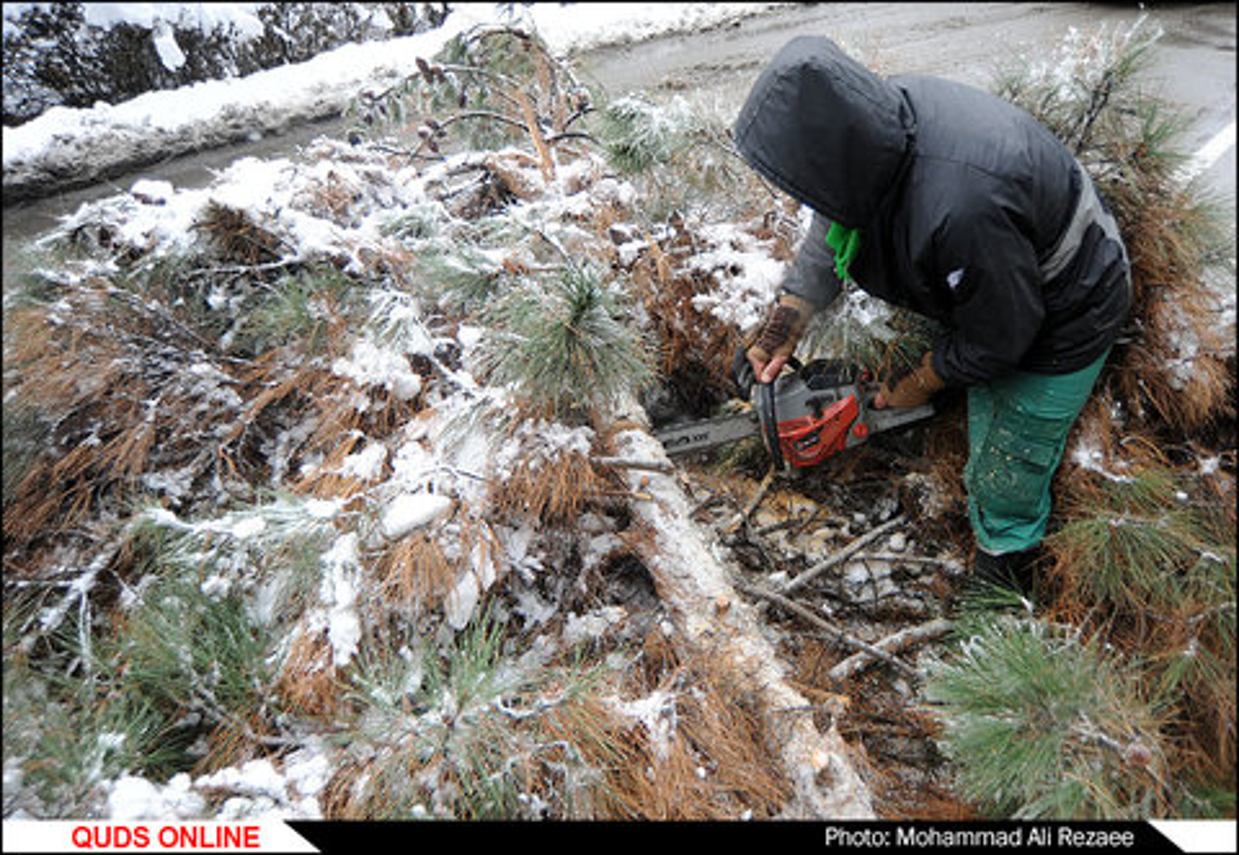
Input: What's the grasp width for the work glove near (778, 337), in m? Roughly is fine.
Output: Roughly 0.1 m.
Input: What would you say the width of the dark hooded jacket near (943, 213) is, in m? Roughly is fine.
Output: Roughly 0.5 m.
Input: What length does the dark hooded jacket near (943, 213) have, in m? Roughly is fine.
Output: Roughly 0.8 m.
